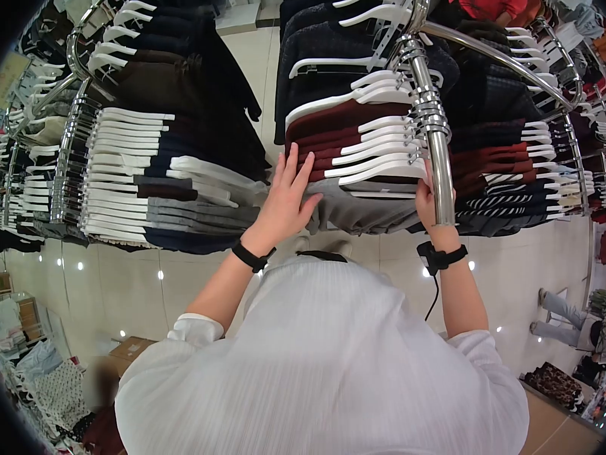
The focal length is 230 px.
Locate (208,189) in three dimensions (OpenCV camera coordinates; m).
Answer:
(-0.238, -0.094, 0.547)

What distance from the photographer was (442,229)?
0.371 m

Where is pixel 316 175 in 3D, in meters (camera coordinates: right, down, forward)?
(0.023, -0.091, 0.403)

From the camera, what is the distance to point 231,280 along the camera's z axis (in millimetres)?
374

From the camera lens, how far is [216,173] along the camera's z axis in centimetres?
56.4

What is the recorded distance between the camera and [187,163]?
45.6 cm

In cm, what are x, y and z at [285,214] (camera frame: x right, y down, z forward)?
(-2.9, -2.1, 39.3)

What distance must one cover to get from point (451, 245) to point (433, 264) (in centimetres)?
6.6

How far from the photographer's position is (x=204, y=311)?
0.369 metres

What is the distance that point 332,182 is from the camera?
40.0 centimetres

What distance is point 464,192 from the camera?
0.564 meters

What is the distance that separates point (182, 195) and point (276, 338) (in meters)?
0.399

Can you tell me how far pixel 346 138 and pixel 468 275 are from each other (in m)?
0.345

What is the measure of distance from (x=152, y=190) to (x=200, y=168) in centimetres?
12.7

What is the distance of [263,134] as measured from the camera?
4.958ft

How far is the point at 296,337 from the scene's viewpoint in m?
0.222

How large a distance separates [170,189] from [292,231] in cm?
28.8
